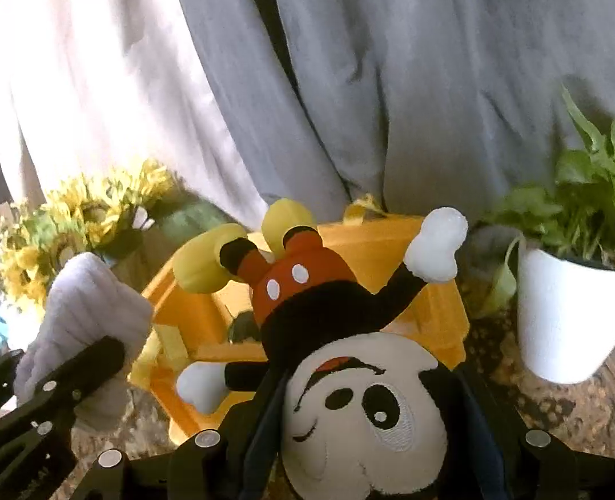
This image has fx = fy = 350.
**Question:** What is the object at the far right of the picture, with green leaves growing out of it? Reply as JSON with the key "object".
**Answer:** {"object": "white plant pot"}

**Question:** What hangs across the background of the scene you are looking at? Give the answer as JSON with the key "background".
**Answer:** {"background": "curtains"}

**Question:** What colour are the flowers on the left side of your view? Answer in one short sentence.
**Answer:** The flowers on the left are yellow.

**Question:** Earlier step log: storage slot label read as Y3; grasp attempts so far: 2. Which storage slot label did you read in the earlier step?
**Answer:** Slot label Y3

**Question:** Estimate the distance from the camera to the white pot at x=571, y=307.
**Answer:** 9.1 inches

